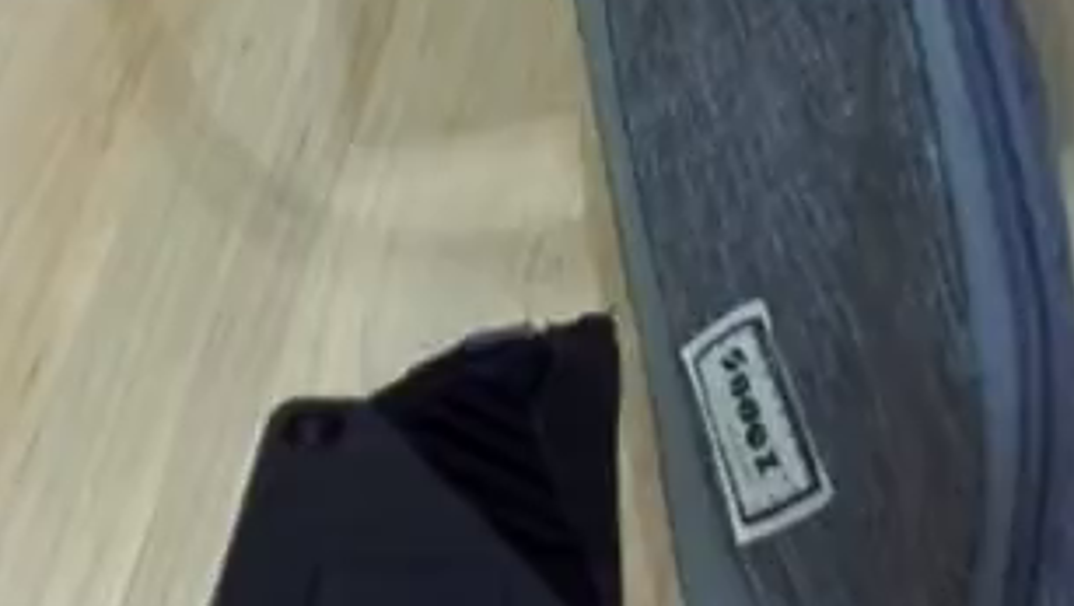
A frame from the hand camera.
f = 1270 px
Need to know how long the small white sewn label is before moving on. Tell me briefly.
It comes to about 3.8 cm.

